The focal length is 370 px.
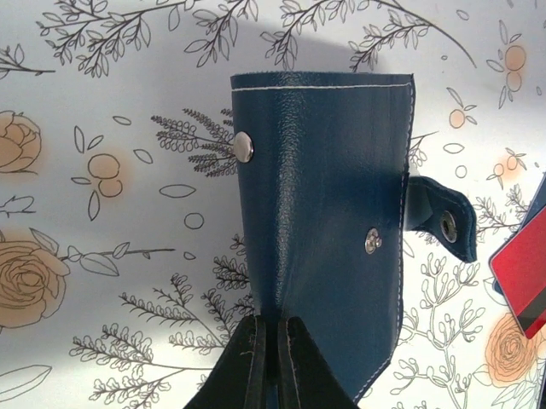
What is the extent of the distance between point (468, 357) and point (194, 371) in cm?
13.1

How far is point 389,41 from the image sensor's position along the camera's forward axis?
0.140 m

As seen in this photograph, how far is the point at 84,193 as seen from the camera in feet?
0.356

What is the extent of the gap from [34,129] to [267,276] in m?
0.078

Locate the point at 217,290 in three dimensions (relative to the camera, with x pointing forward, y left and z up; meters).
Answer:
(0.127, 0.019, -0.030)

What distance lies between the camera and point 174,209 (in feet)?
0.390

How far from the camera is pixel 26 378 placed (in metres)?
0.109

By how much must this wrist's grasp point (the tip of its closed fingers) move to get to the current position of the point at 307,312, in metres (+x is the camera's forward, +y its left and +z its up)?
(0.002, -0.009, 0.006)

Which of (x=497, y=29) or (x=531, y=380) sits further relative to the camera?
(x=531, y=380)

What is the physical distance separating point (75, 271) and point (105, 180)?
0.029 metres

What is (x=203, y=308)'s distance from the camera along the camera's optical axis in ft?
0.414

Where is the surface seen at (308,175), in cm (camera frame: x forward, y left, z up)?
(8.7, -0.8, 0.7)

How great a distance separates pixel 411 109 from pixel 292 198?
6.9cm

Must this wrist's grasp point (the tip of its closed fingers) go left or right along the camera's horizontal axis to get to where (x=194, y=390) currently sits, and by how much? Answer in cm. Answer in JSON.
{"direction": "left", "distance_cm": 2.8}

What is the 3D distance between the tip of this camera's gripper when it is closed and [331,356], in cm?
2.6

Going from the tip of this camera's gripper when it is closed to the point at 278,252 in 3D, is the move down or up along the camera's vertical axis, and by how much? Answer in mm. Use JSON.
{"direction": "up", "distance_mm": 23}

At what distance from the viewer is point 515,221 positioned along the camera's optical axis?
0.178 m

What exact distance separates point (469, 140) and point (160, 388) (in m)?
0.157

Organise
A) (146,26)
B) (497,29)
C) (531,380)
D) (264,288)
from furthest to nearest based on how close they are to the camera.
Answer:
(531,380) > (497,29) > (146,26) > (264,288)

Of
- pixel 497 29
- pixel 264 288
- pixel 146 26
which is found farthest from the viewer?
pixel 497 29

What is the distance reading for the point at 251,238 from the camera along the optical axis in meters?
0.085

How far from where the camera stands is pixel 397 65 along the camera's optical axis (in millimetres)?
143

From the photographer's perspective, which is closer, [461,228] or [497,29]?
[461,228]

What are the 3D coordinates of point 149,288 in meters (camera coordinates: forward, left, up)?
(0.119, 0.040, -0.027)

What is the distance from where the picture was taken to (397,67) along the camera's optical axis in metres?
0.143

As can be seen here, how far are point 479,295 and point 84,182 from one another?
17.4 cm
